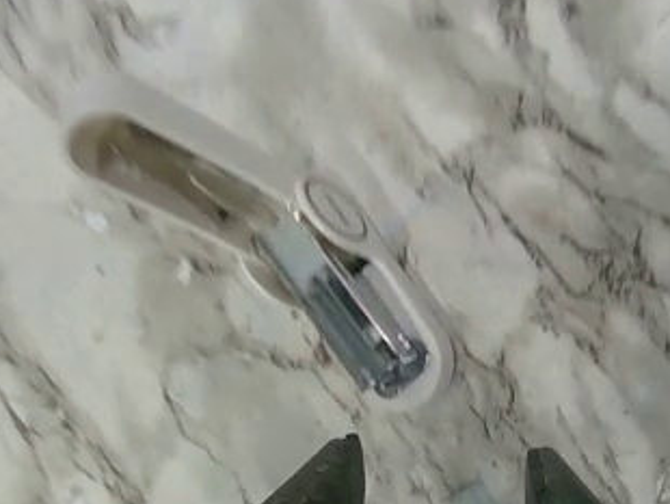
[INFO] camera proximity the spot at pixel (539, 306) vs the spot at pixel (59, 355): The spot at pixel (539, 306).
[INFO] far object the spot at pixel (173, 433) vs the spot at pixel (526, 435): The spot at pixel (173, 433).
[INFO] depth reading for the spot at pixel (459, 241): 0.22 metres.
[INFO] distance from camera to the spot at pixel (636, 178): 0.20 metres.
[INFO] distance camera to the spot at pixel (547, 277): 0.21 metres.
